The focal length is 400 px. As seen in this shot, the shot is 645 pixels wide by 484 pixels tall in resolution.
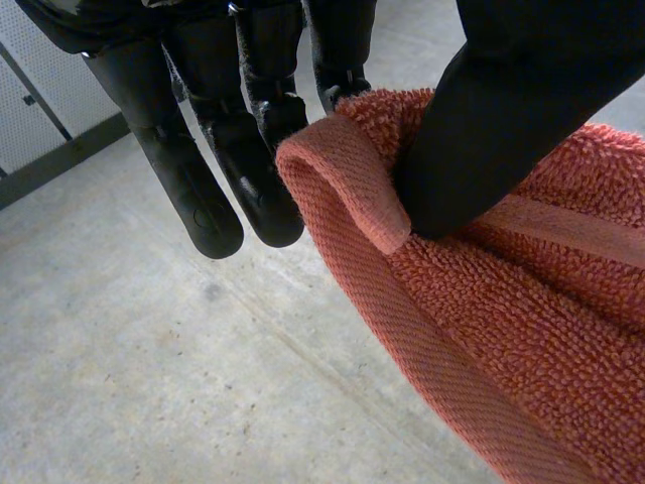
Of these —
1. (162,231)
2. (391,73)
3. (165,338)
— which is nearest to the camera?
(165,338)

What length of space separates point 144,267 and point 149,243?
0.076 metres

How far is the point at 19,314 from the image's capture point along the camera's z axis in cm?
91.5

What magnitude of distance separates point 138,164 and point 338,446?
0.996m

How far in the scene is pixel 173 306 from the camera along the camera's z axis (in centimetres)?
87.6

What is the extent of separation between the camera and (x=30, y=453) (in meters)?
0.716

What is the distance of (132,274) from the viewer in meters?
0.945

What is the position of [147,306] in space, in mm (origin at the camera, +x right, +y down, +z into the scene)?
(-395, 136, 884)

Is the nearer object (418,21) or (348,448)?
(348,448)

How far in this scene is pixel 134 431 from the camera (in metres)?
0.718

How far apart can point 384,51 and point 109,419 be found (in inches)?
53.88

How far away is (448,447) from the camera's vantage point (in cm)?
64.2

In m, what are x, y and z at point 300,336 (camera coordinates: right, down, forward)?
(-0.046, 0.182, 0.795)

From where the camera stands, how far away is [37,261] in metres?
1.011

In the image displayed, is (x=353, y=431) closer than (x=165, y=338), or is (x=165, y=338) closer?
(x=353, y=431)

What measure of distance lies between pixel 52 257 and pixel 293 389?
74.4 centimetres

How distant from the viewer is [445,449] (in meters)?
0.640

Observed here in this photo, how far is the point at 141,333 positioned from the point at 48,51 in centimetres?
82.1

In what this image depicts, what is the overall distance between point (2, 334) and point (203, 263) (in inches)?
18.50

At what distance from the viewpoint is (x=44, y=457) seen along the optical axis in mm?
708

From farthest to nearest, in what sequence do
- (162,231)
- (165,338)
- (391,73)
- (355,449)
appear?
(391,73) > (162,231) > (165,338) > (355,449)

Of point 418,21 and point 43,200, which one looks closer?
point 43,200

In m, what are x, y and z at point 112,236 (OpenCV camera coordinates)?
(-0.555, -0.024, 1.034)
